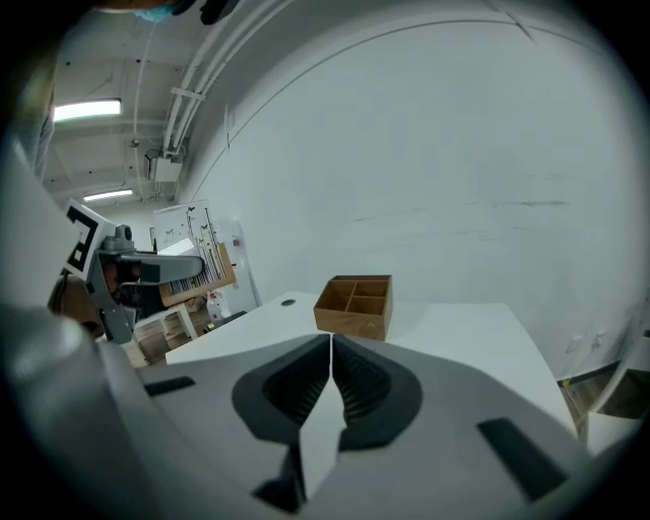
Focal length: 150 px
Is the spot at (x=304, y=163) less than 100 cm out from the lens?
yep
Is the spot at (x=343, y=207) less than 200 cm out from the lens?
yep
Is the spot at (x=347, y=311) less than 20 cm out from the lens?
nope
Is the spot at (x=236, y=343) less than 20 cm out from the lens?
nope
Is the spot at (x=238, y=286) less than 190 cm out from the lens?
yep
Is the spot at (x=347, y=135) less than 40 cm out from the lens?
nope
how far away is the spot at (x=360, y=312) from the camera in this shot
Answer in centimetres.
39.7 cm
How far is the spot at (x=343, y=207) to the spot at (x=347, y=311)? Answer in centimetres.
50.7 cm
